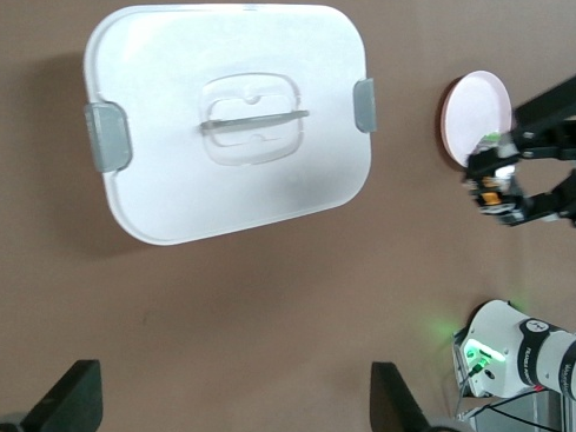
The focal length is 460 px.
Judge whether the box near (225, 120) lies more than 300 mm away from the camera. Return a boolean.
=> true
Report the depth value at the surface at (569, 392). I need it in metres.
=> Looks like 0.809 m.
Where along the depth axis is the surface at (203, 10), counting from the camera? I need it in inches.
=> It's about 17.6 in away.
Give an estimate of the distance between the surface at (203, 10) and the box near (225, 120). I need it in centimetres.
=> Close to 11.0 cm.
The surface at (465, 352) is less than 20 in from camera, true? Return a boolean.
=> false
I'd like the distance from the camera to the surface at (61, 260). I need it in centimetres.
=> 55.9 cm.
